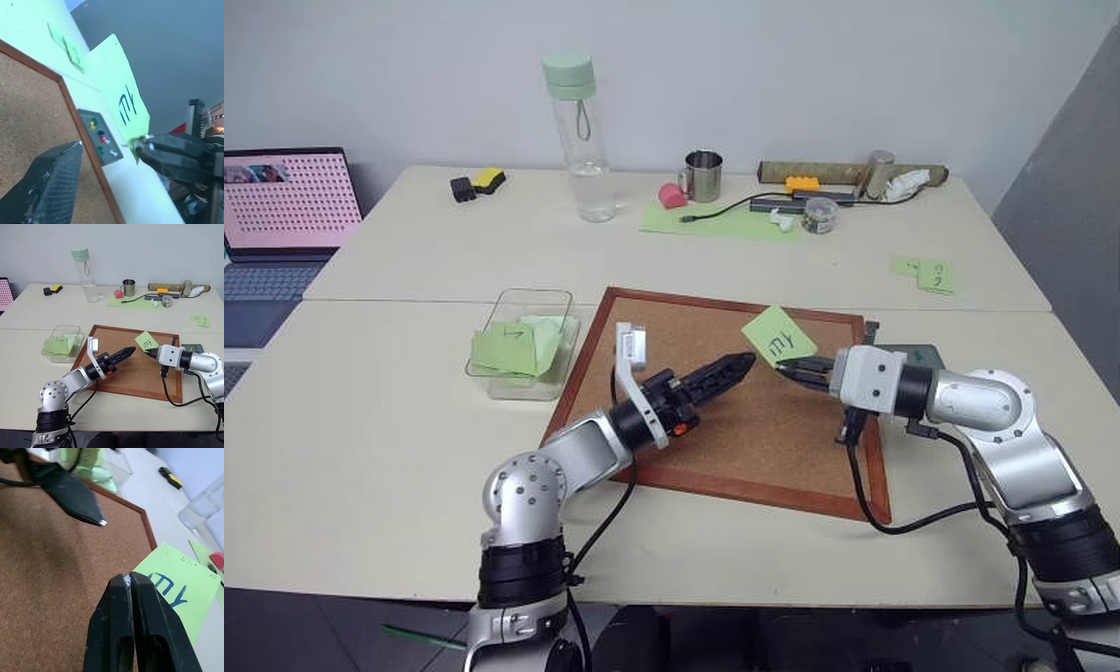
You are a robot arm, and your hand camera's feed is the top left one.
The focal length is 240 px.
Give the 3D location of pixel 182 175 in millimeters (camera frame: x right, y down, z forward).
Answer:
(52, 46, 167)

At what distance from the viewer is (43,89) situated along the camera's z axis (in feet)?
0.975

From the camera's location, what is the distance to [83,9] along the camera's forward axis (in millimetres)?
904

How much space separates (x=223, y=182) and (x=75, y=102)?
10.90 inches

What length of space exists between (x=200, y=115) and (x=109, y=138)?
0.740 feet

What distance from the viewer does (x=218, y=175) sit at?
17.6 centimetres

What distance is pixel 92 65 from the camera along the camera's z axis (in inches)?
6.16

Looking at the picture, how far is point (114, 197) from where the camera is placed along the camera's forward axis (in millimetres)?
292

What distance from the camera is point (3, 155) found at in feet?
0.599

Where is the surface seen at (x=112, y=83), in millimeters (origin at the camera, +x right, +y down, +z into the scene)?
(1, -19, 162)

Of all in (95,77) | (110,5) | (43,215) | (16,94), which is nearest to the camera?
(43,215)

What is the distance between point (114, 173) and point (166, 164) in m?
0.220

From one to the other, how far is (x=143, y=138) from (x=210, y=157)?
69 millimetres

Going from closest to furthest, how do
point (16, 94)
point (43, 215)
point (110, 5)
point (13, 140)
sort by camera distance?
point (43, 215) → point (13, 140) → point (16, 94) → point (110, 5)

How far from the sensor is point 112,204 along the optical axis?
0.280 meters

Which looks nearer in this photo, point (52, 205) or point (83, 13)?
point (52, 205)

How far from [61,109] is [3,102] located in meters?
0.098

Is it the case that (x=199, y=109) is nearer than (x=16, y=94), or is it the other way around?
(x=199, y=109)

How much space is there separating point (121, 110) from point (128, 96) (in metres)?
0.016

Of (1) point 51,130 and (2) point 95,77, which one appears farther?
(1) point 51,130

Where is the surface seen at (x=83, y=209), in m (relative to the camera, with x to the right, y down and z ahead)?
(-0.027, 0.093, 0.227)

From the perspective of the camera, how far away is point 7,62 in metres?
0.262

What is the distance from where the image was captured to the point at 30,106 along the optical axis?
0.253 metres
